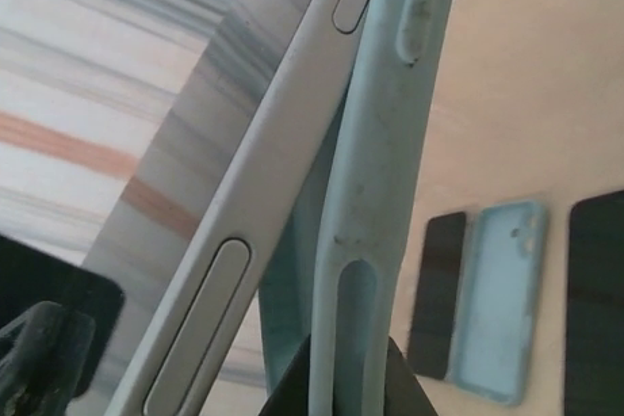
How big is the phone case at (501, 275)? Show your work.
Real span ≈ 14.9 cm
Edge pixels: (485, 396), (511, 204)
Span in pixels = √((511 − 485)² + (396 − 204)²) = 194 px
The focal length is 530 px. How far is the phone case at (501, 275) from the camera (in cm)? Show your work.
Distance = focal length × real span / span in pixels = 530 × 14.9 / 194 = 40.7 cm
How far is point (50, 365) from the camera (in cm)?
8.5
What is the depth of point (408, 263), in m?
0.550
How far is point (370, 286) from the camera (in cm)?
6.9
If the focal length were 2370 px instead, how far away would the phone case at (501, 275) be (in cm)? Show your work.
Distance = focal length × real span / span in pixels = 2370 × 14.9 / 194 = 182.0 cm
